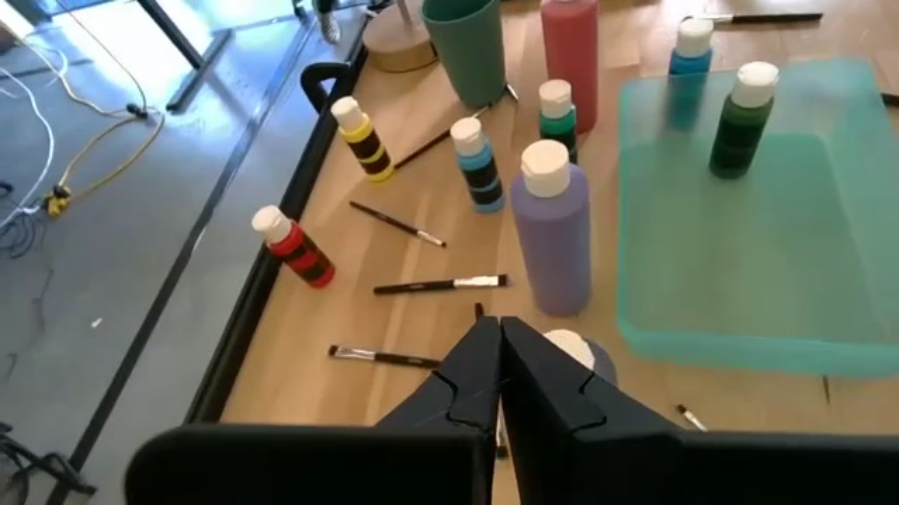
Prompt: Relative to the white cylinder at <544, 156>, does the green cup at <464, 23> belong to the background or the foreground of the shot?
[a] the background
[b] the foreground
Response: a

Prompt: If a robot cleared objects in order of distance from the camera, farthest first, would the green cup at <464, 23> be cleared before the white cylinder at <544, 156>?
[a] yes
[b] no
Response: a

